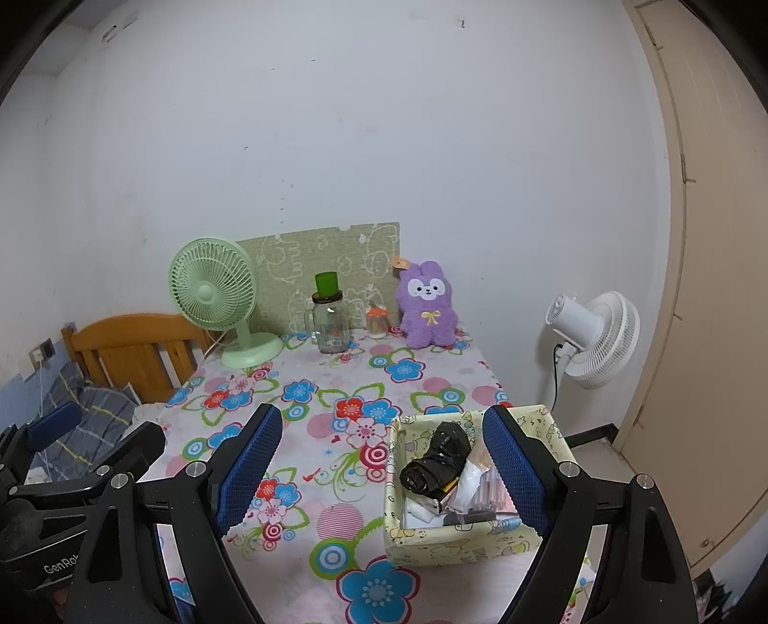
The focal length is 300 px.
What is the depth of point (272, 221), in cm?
69.9
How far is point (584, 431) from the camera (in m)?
1.08
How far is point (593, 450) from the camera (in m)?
1.06
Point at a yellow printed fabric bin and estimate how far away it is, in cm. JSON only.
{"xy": [481, 540], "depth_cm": 19.1}
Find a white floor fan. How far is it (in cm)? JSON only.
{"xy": [601, 332], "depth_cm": 62.6}
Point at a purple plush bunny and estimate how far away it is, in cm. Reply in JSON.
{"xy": [430, 319], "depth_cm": 66.8}
